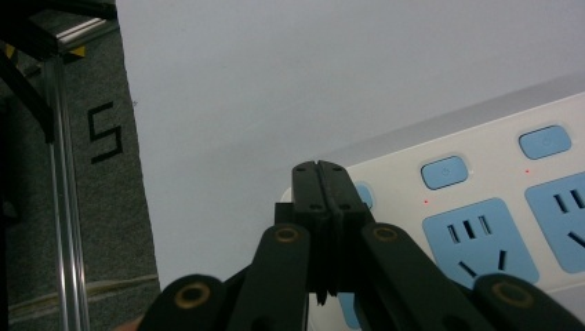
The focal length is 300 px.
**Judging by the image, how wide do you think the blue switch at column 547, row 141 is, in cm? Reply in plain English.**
Around 1 cm, I'd say.

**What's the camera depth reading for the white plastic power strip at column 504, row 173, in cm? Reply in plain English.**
About 12 cm.

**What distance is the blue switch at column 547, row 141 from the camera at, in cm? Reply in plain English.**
I'd say 12 cm.

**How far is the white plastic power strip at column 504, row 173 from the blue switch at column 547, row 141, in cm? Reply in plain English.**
I get 2 cm.

